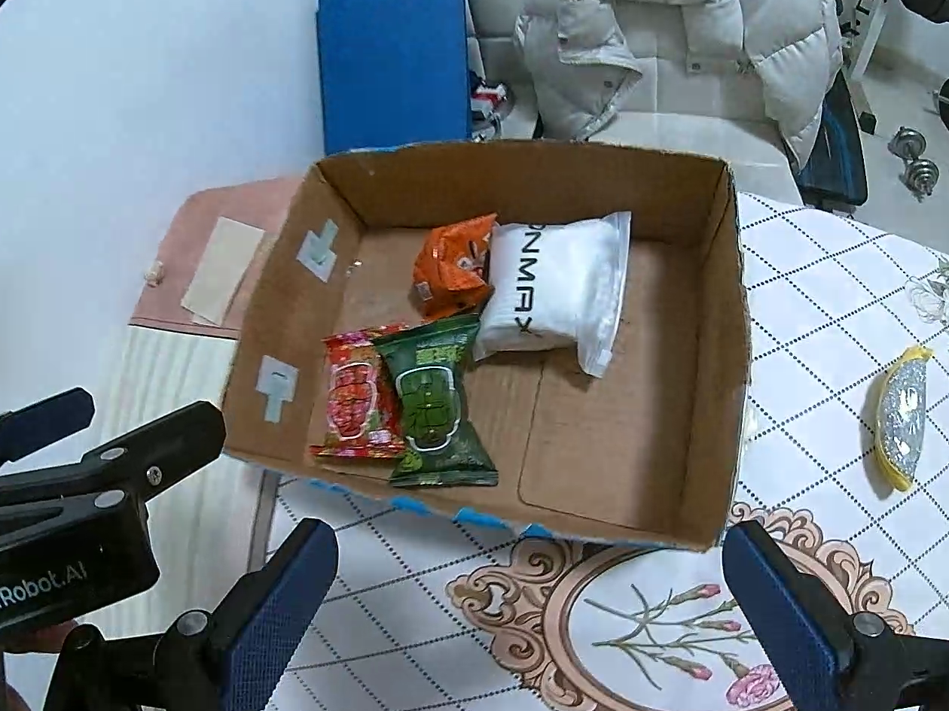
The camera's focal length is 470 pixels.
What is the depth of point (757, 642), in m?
0.284
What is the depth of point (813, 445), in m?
0.315
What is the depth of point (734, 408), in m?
0.232
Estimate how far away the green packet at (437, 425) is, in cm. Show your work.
True size: about 12.0 cm
Edges: (427, 323), (444, 486)
Size in pixels = sqrt((444 - 427)^2 + (486 - 323)^2) = 164 px
Depth = focal length * true size / size in pixels = 470 * 12.0 / 164 = 34.4 cm
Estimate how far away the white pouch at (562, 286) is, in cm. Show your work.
True size: about 9.8 cm
Edges: (489, 276), (624, 296)
Size in pixels = sqrt((624 - 489)^2 + (296 - 276)^2) = 136 px
Depth = focal length * true size / size in pixels = 470 * 9.8 / 136 = 33.9 cm
